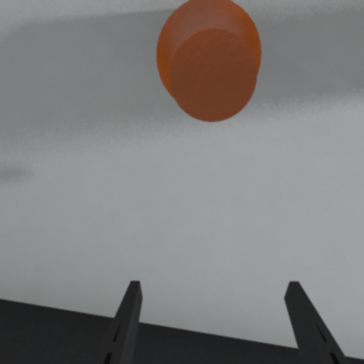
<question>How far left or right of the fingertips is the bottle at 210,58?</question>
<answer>Roughly 0.004 m left.</answer>
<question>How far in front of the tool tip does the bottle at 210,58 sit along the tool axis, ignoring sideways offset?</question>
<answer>0.018 m from the fingertips.</answer>
